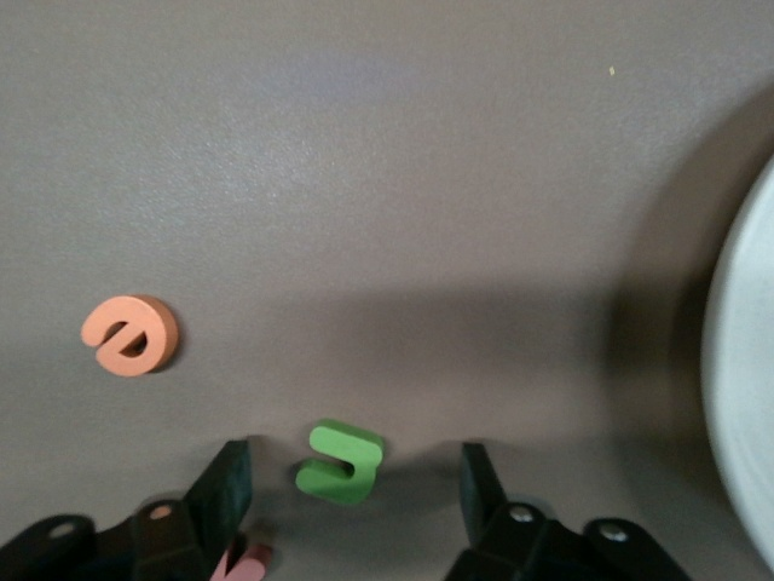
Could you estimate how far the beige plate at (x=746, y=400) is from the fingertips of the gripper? Around 4.8 in to the beige plate at (x=746, y=400).
